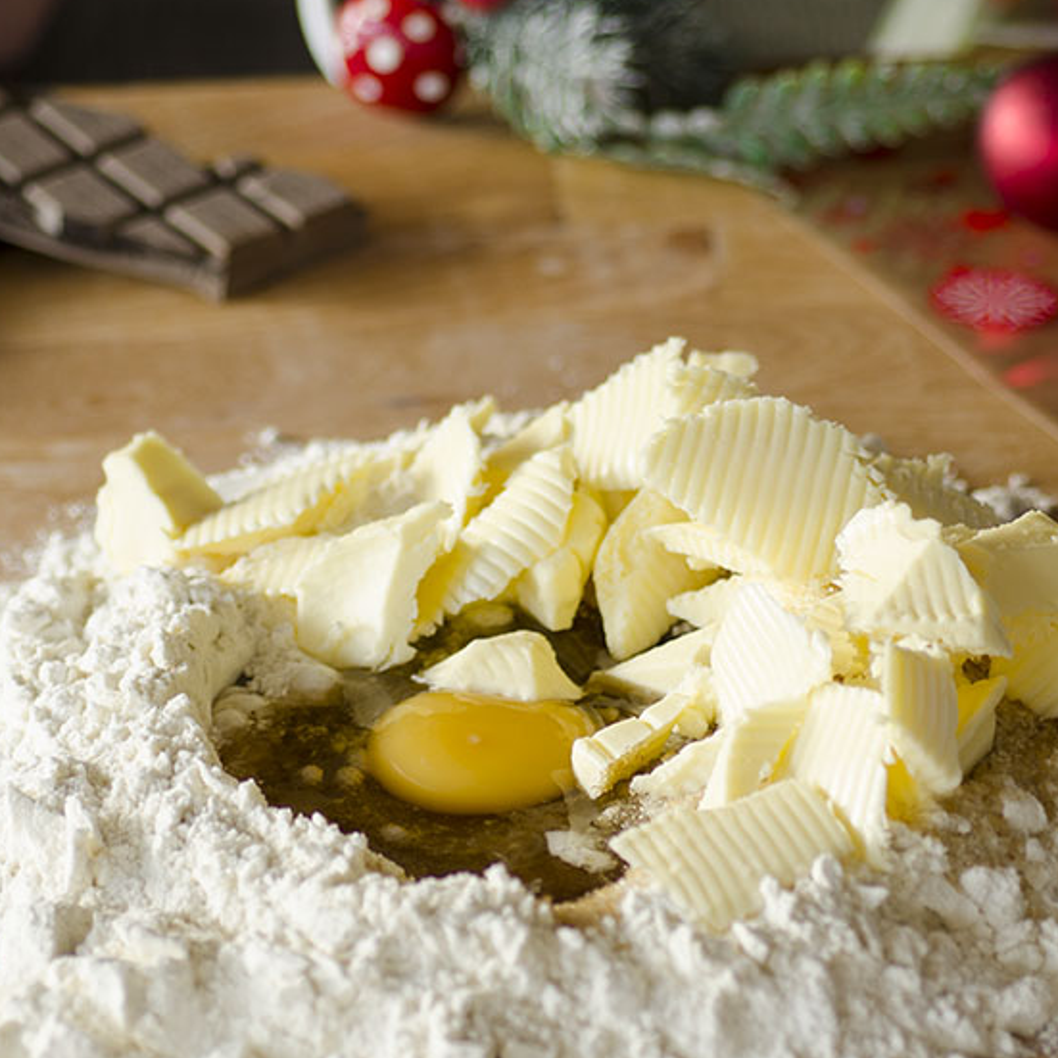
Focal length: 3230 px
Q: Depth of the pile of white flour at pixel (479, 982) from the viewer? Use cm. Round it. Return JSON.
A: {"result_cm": 65}
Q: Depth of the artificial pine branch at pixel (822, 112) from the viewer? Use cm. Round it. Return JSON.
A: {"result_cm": 92}
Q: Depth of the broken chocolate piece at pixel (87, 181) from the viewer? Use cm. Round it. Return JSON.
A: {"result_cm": 88}
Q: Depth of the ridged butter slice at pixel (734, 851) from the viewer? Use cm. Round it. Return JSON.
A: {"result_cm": 66}
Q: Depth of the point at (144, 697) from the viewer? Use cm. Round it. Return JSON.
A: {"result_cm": 70}
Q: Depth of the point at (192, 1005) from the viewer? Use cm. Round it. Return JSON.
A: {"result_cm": 65}
